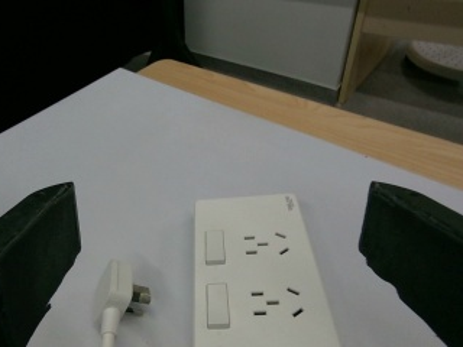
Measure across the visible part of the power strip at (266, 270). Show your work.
Actual size: about 8.3 cm
Opposite edges: (196, 270), (317, 270)
Apparent size = 317 - 196 = 121 px
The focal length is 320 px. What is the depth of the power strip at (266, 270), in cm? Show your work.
Depth = focal length * actual size / apparent size = 320 * 8.3 / 121 = 22.0 cm
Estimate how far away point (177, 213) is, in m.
0.29
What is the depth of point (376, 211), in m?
0.09
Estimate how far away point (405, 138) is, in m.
0.36
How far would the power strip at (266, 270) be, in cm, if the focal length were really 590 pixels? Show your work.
Depth = focal length * actual size / apparent size = 590 * 8.3 / 121 = 40.5 cm
